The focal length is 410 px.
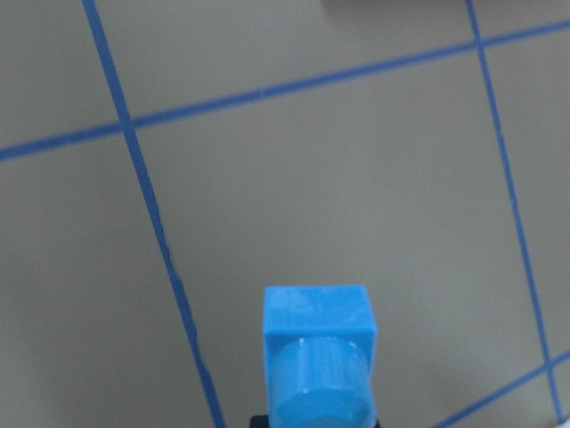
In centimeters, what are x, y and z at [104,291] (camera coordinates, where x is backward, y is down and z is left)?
(-36.4, 6.6, 15.9)

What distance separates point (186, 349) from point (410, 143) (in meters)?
0.315

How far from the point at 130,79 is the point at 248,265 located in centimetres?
20.0

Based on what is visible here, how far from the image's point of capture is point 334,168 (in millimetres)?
429

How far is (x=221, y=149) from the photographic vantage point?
1.290 feet

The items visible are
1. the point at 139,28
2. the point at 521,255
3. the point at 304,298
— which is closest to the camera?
the point at 304,298

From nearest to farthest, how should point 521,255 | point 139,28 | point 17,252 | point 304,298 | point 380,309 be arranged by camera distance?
point 304,298 → point 17,252 → point 139,28 → point 380,309 → point 521,255

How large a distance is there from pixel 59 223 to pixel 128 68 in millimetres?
148

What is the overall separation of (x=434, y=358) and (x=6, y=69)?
1.656 ft

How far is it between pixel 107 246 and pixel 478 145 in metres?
0.416

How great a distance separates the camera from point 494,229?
19.41 inches

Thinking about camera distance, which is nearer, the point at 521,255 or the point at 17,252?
the point at 17,252

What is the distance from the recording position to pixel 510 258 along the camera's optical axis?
0.501 m

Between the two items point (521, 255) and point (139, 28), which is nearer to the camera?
point (139, 28)

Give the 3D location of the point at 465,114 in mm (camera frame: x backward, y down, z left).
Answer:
(-479, -118, -208)

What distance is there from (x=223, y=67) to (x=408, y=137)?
210mm

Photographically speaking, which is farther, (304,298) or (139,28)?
(139,28)

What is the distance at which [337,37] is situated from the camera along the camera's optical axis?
16.84 inches

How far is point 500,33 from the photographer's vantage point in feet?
1.615

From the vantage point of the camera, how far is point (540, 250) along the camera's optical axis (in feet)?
1.690

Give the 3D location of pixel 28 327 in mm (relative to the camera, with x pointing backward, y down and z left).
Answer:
(-346, 93, 216)

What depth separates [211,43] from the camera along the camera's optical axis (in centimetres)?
38.9

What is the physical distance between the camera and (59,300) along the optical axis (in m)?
0.353
